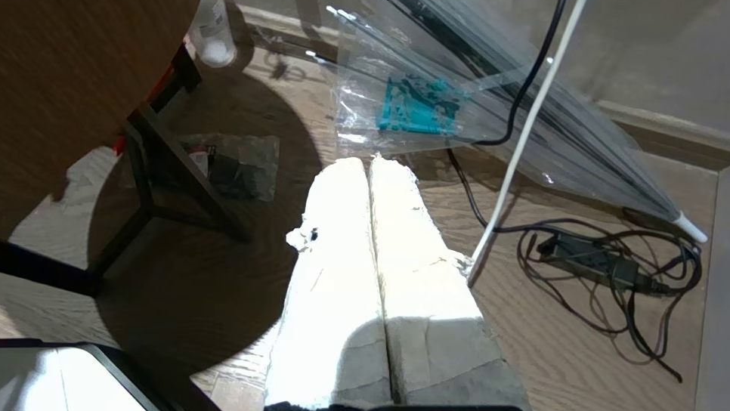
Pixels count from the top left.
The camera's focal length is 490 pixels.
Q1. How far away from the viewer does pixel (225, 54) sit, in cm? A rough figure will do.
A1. Approx. 78 centimeters

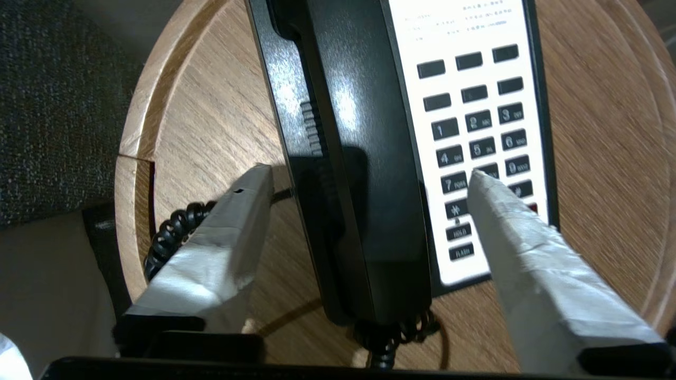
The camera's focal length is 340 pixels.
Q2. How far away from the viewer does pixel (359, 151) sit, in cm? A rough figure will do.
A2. Approx. 16 centimeters

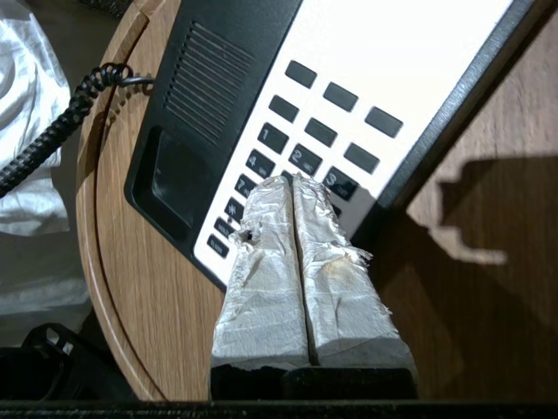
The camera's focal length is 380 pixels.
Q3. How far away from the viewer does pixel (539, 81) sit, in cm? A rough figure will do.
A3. Approx. 15 centimeters

